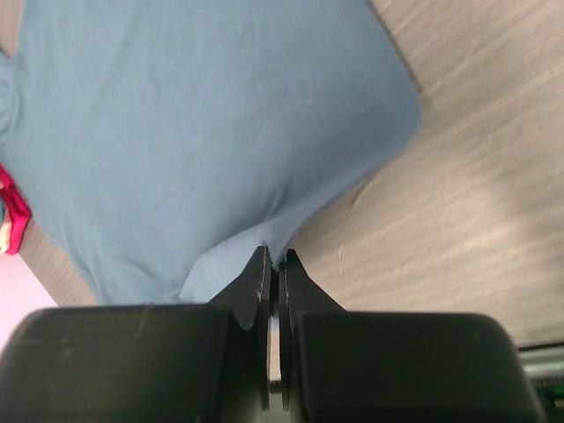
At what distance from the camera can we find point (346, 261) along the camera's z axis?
288 mm

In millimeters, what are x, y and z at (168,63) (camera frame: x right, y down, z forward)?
(-100, -129, 299)

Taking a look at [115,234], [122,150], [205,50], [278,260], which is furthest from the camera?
[115,234]

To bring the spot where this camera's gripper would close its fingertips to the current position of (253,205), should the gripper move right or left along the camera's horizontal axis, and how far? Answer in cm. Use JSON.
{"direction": "left", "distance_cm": 2.5}

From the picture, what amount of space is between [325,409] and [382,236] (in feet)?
0.792

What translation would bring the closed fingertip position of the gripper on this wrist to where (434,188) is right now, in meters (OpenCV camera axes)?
(0.101, -0.033, 0.075)

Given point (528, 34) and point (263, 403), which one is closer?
point (263, 403)

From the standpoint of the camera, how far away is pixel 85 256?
0.580 metres

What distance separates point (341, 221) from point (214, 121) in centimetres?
13.9

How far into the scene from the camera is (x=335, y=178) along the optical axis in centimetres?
26.1

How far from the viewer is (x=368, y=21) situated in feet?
0.665

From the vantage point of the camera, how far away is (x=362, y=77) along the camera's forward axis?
219 mm

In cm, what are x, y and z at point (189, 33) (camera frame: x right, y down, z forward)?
(-7.5, -14.2, 27.5)

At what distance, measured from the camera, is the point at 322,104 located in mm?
241

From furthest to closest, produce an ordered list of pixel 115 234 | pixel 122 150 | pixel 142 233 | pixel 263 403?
pixel 115 234 > pixel 142 233 > pixel 122 150 > pixel 263 403

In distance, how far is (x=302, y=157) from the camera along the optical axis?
26.8cm

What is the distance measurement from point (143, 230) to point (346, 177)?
0.296 meters

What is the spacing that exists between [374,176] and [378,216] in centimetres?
3.1

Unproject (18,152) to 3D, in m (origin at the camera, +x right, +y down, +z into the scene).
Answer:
(-0.422, -0.093, 0.544)

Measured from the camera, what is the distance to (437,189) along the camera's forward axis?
223 millimetres

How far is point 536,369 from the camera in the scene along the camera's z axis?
23.5 centimetres

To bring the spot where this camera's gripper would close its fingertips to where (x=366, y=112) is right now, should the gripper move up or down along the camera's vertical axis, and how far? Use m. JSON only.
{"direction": "up", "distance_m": 0.083}

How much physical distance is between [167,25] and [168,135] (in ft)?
0.321

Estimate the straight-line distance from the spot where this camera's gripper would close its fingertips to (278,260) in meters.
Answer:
0.029

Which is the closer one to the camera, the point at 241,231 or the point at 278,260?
the point at 278,260

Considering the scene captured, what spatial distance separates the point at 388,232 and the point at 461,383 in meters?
0.234

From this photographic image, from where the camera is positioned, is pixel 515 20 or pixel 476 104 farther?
pixel 476 104
